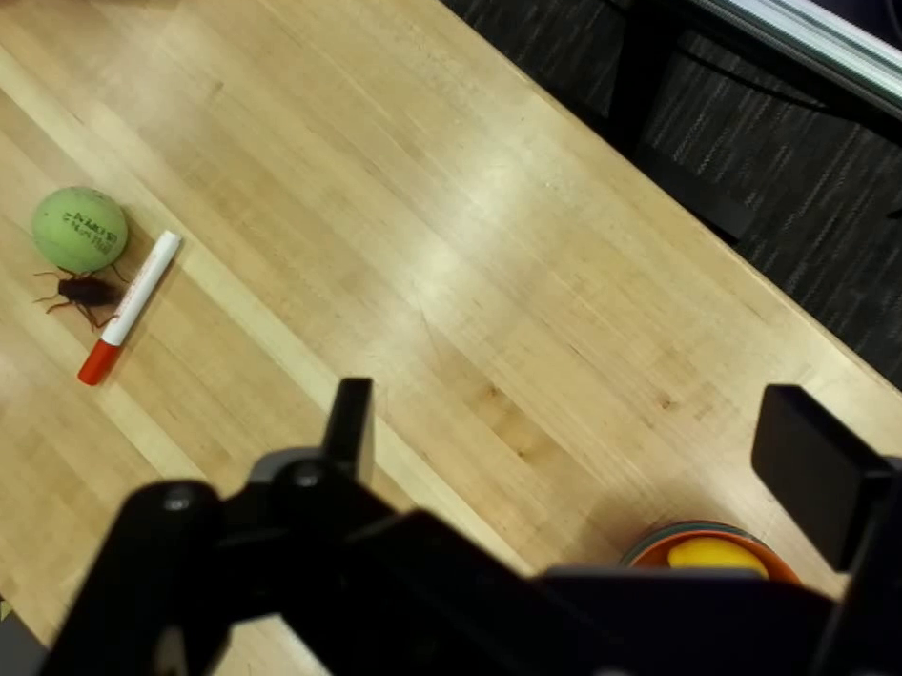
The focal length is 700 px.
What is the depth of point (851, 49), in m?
0.452
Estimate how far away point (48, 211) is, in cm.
50.2
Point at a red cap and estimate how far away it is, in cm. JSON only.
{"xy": [103, 355], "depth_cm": 54.5}
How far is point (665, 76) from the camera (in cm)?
92.3
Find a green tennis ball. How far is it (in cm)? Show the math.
Location: (78, 215)
Opposite edges: (80, 187), (80, 272)
Span in the image = 272 − 187 = 85 px
True span ≈ 6.2 cm
Distance = focal length × true span / span in the image = 700 × 6.2 / 85 = 51.1 cm
